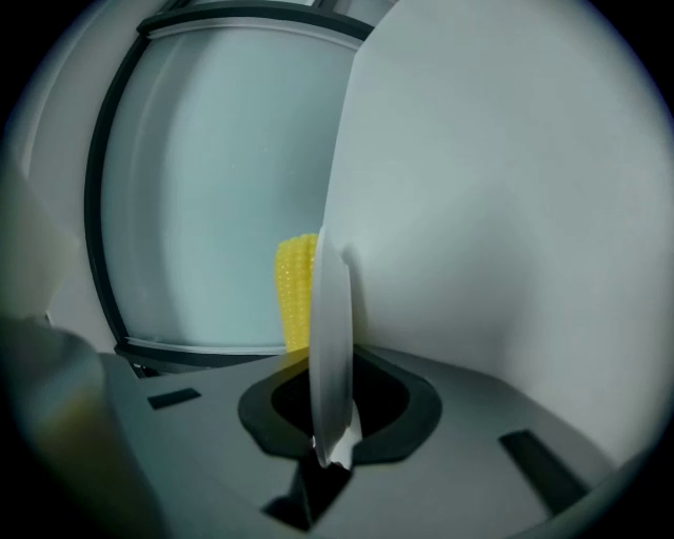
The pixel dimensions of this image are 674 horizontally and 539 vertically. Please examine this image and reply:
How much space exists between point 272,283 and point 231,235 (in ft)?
0.767

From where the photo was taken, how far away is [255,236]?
20.34 inches

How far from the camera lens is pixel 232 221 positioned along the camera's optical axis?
1.556ft

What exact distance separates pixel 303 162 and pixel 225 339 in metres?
0.798

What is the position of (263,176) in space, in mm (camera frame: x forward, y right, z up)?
(463, -252, 308)

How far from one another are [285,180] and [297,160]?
0.082 meters

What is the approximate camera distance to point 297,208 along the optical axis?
53.5 centimetres

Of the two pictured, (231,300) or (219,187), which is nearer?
(219,187)

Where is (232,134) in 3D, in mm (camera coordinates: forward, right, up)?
(377, -356, 447)

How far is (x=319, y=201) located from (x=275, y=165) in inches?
7.81

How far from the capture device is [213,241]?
1.541 ft

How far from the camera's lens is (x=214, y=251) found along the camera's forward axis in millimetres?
481

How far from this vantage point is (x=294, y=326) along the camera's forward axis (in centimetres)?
11.3

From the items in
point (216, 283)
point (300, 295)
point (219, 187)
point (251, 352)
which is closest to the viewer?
point (300, 295)

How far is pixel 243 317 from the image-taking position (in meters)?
0.593

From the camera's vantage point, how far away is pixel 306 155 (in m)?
0.483

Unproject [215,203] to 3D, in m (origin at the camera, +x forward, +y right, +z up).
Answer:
(0.436, -0.415, 0.216)

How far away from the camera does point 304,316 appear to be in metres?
0.112

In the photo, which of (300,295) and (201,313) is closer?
(300,295)

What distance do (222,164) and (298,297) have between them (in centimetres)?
58.5

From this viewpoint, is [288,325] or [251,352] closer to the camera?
[288,325]

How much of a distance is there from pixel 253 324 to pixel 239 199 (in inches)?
19.78

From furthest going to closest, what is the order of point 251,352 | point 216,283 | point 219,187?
point 251,352 > point 216,283 > point 219,187
